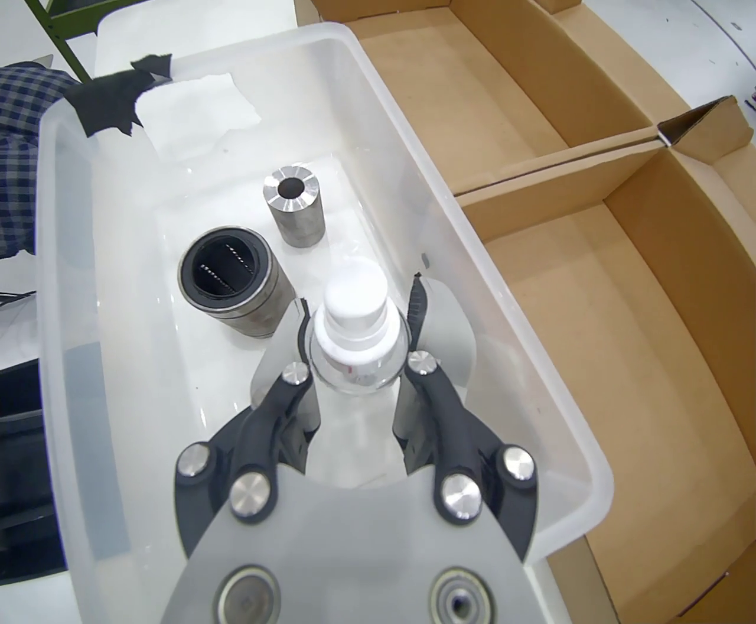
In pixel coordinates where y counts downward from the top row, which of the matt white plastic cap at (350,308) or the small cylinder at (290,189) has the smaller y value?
the small cylinder
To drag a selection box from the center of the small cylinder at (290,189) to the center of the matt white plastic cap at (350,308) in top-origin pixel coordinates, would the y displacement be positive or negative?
positive
